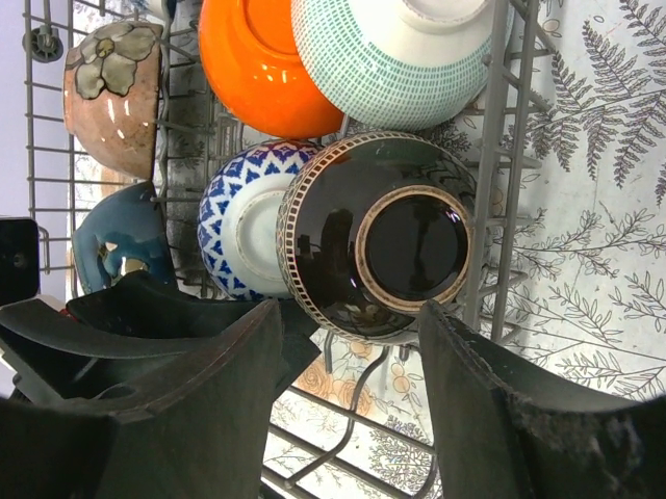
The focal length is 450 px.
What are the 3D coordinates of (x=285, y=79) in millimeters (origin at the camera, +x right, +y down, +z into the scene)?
(-26, -94, 252)

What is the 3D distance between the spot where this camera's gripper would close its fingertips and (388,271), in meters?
0.044

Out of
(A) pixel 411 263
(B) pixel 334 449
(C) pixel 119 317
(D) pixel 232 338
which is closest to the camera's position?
(D) pixel 232 338

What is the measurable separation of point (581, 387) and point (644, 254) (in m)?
0.169

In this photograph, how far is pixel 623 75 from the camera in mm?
207

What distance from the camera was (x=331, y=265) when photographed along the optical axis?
19.6cm

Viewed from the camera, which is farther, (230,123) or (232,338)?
(230,123)

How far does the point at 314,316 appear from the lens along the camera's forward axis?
21.4 cm

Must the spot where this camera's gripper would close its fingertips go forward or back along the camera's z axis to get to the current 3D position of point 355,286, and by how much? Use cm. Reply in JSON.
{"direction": "forward", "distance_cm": 4.3}

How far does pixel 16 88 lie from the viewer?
0.598 m

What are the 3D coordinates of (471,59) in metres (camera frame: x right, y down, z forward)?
(0.066, -0.090, 0.211)

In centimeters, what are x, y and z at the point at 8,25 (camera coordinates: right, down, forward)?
(-40.6, -28.1, 57.9)

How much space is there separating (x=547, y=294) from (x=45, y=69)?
1.738ft

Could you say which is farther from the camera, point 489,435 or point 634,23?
point 634,23

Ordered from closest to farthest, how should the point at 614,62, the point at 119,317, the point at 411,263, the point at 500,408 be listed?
the point at 500,408 < the point at 411,263 < the point at 614,62 < the point at 119,317

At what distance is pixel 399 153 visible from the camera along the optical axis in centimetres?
20.7

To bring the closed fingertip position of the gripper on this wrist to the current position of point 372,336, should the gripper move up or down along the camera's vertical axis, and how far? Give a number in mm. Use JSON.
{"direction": "down", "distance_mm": 20}

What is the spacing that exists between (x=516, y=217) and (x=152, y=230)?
257 millimetres

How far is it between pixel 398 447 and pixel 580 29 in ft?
0.882

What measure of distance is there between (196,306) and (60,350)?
0.077 m

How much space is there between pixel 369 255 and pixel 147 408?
5.26 inches

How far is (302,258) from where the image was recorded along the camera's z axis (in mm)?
204

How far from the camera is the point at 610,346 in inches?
8.50

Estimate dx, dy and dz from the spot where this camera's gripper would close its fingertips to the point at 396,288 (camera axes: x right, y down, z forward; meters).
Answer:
(0.022, -0.004, 0.040)

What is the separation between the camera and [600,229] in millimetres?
216

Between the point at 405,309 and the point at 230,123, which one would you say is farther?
the point at 230,123

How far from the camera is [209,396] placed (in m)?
0.078
